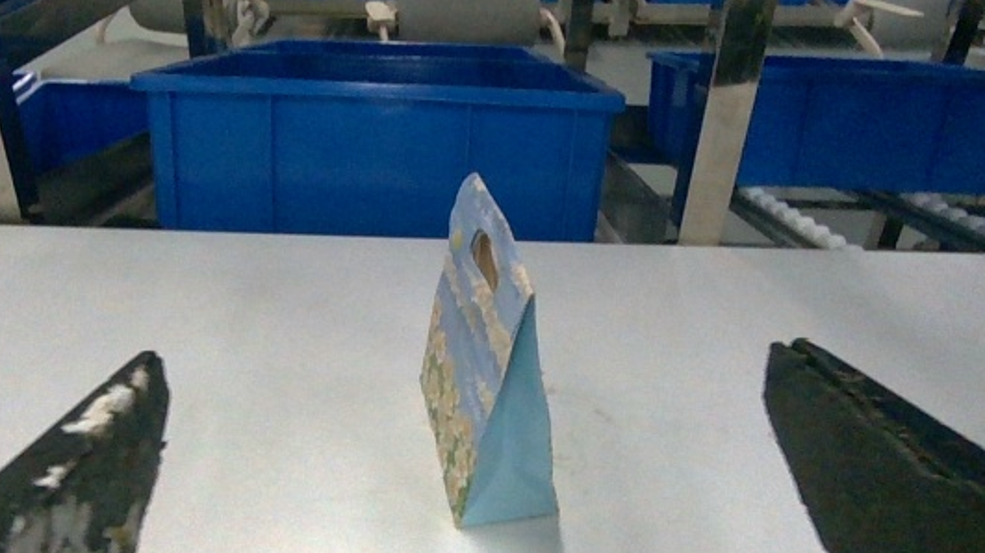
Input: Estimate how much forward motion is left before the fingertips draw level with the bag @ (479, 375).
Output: ~215 mm.
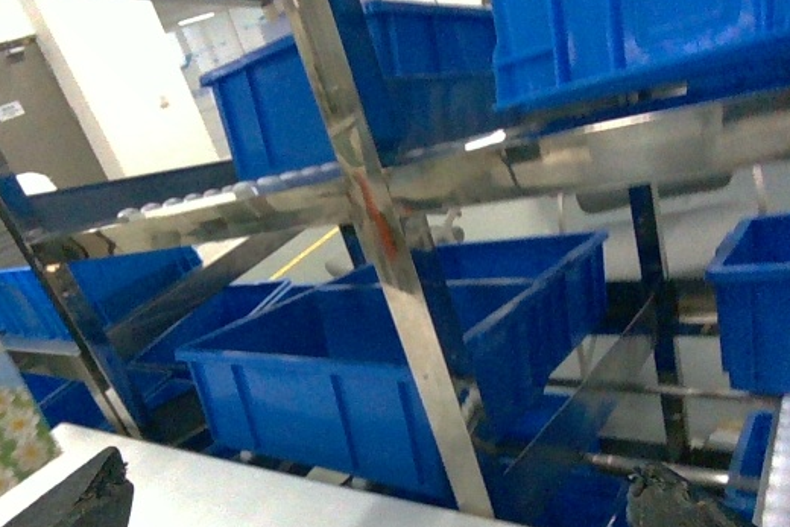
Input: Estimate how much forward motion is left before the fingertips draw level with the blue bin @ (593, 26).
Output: ~283 mm.
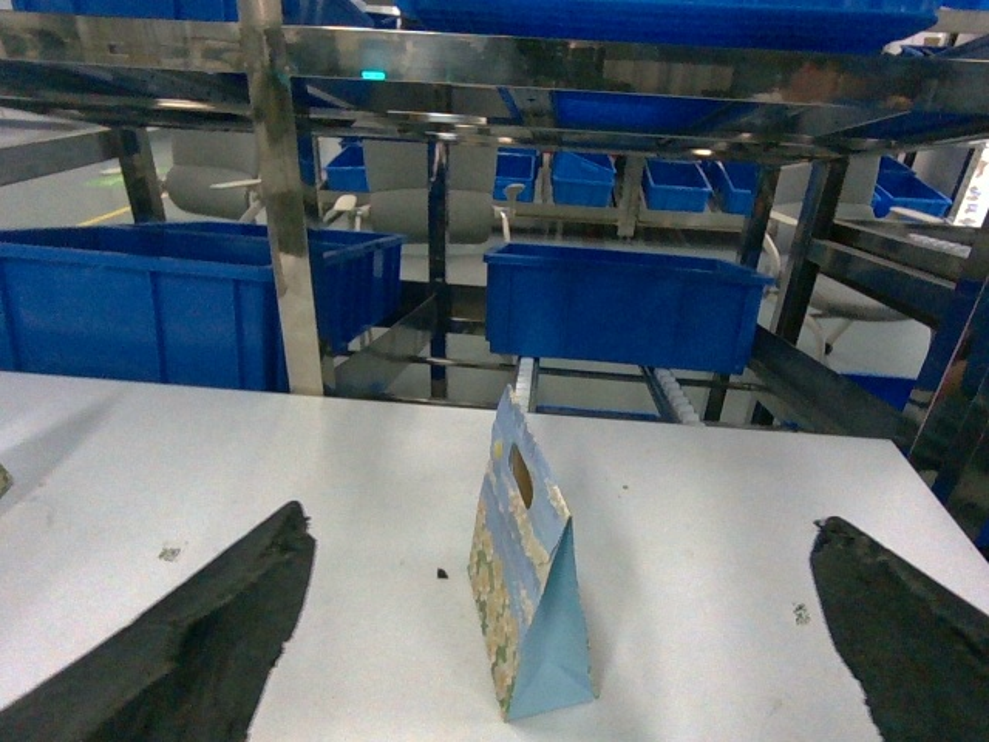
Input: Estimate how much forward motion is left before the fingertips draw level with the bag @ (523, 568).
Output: ~168 mm.
